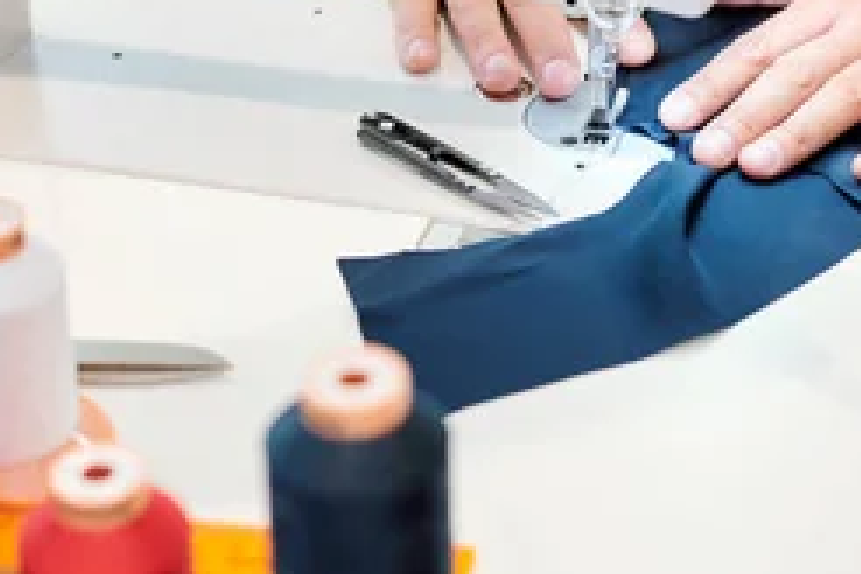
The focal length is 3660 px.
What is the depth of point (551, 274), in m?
1.365
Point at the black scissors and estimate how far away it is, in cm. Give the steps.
Location: (453, 169)
Edge pixels: (358, 120), (558, 218)
Size in the image = √((558 - 358)² + (218 - 120)²) = 223 px
Physical size ≈ 8.8 cm
Depth = focal length · physical size / size in the image = 3660 · 8.8 / 223 = 144.4 cm
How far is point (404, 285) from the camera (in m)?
1.362
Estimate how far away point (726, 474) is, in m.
1.281
